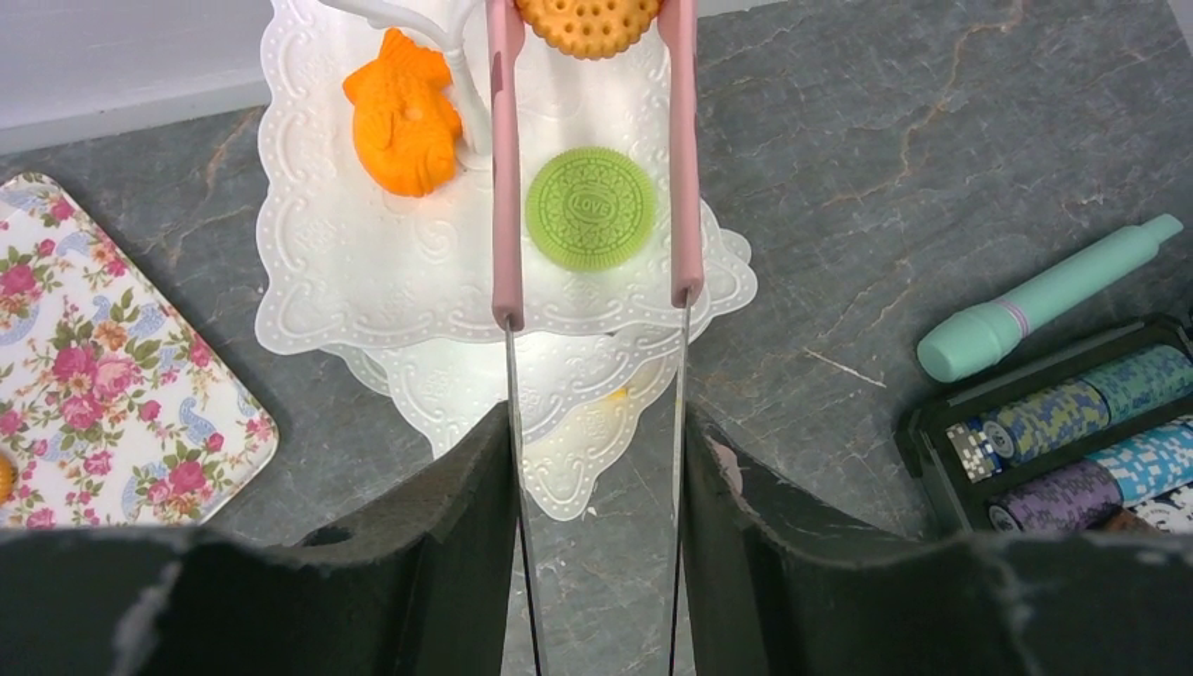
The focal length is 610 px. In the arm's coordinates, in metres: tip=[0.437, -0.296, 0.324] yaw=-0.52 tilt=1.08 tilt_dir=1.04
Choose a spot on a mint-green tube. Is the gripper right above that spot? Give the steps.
Mint-green tube: at (979, 334)
Spot straight below the gripper: (593, 448)
Error right in the image ≈ 0.274 m
Error up in the image ≈ 0.076 m
Image right, in the arm's axes = (cos(yaw), sin(yaw)) = (cos(-0.52), sin(-0.52)) = (0.868, -0.497)
Image up, in the arm's axes = (-sin(yaw), cos(yaw)) = (0.497, 0.868)
Move = error right × image right + error up × image up = 0.274 × (0.868, -0.497) + 0.076 × (0.497, 0.868) = (0.276, -0.070) m
Goal = tip + move = (0.437, -0.296) + (0.276, -0.070) = (0.713, -0.366) m
Distance to move = √(0.276² + (-0.070)²) = 0.285 m
Lined up (within 0.02 m)? 0.285 ≥ 0.02, so no
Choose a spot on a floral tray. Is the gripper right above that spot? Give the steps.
Floral tray: at (138, 435)
Spot straight below the gripper: (593, 448)
Error right in the image ≈ -0.331 m
Error up in the image ≈ 0.011 m
Image right, in the arm's axes = (cos(yaw), sin(yaw)) = (cos(-0.52), sin(-0.52)) = (0.868, -0.497)
Image up, in the arm's axes = (-sin(yaw), cos(yaw)) = (0.497, 0.868)
Move = error right × image right + error up × image up = -0.331 × (0.868, -0.497) + 0.011 × (0.497, 0.868) = (-0.282, 0.174) m
Goal = tip + move = (0.437, -0.296) + (-0.282, 0.174) = (0.155, -0.122) m
Distance to move = √((-0.282)² + 0.174²) = 0.331 m
Lined up (within 0.02 m)? 0.331 ≥ 0.02, so no
